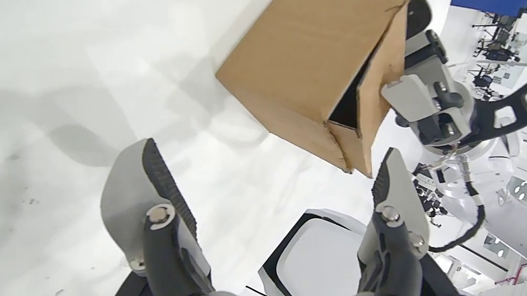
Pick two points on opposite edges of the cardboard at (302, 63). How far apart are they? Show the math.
Physical size ≈ 8.9 cm
Edges: (238, 44), (381, 87)
Size in the image = √((381 − 238)² + (87 − 44)²) = 149 px
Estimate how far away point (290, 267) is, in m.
0.457
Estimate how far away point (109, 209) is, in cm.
7.9
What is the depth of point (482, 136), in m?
0.232
